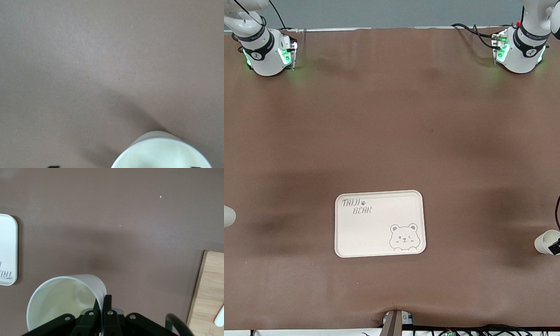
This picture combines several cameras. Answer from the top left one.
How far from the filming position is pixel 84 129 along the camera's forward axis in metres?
0.242

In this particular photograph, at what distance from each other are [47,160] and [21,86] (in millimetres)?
83

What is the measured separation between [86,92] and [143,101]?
5.9 cm

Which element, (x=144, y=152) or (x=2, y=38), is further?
(x=2, y=38)

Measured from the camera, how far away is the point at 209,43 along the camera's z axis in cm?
22.2

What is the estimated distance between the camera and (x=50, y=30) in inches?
9.80

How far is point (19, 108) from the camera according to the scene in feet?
0.832

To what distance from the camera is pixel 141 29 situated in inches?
9.19

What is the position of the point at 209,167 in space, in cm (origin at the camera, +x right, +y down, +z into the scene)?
(6.3, 5.4, 13.9)

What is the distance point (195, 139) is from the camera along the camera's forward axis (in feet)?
0.731

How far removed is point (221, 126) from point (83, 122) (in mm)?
141

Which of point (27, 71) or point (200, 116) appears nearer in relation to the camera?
point (200, 116)

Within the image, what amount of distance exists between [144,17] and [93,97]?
0.315 ft

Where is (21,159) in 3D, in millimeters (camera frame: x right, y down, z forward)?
(-96, 81, 253)

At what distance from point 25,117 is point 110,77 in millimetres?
100

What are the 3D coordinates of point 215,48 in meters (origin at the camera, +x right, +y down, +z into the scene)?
(0.103, -0.036, 0.221)

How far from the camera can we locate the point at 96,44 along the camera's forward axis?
241 millimetres

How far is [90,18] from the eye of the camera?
0.794 feet

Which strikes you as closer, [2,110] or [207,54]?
[207,54]

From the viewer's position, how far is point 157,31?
231 millimetres
